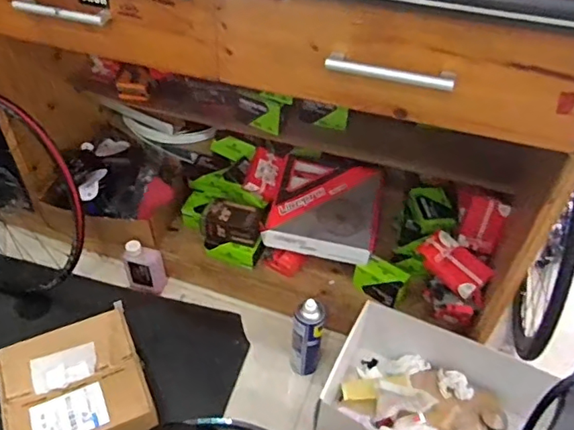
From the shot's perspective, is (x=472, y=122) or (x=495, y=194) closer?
(x=472, y=122)

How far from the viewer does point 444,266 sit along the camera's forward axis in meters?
1.138

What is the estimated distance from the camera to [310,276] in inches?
51.95

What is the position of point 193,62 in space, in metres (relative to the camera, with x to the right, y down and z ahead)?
(-0.161, -0.260, 0.913)

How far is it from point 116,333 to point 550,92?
946 mm

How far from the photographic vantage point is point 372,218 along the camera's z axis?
50.84 inches

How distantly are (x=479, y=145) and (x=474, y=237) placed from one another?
0.206 metres

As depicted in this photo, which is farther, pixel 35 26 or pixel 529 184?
pixel 529 184

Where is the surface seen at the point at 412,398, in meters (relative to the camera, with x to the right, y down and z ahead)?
(0.266, 0.393, 1.153)

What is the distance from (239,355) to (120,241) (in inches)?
16.27

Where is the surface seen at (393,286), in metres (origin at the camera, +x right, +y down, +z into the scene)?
(0.244, 0.166, 1.247)

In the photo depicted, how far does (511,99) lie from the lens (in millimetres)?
787

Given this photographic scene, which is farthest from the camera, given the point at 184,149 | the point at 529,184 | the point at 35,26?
the point at 184,149

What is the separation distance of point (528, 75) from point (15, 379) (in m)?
1.091

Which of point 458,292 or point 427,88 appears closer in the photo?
point 427,88

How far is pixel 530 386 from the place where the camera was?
1137mm

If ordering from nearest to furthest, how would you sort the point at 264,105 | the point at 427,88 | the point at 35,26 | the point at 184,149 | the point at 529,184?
the point at 427,88 < the point at 35,26 < the point at 529,184 < the point at 264,105 < the point at 184,149

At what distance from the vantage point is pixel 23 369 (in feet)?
3.583

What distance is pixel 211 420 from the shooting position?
1120mm

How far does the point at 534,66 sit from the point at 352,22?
0.251 metres

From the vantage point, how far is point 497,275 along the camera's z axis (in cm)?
113.6

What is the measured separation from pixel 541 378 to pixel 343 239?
0.495m

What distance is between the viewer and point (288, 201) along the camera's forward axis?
130.8 cm
